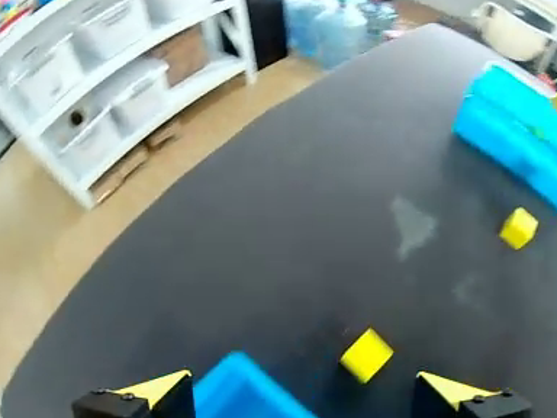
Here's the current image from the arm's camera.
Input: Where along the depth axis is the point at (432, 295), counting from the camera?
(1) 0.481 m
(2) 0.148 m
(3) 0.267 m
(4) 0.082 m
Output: (3)
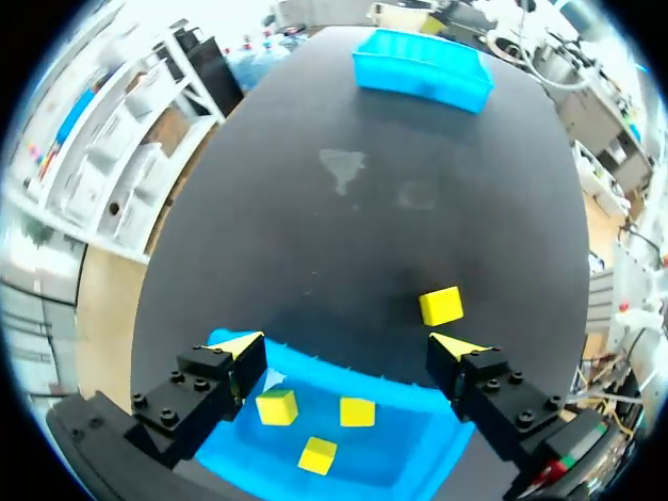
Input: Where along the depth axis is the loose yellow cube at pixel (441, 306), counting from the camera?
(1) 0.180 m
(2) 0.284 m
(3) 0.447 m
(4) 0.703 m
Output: (1)
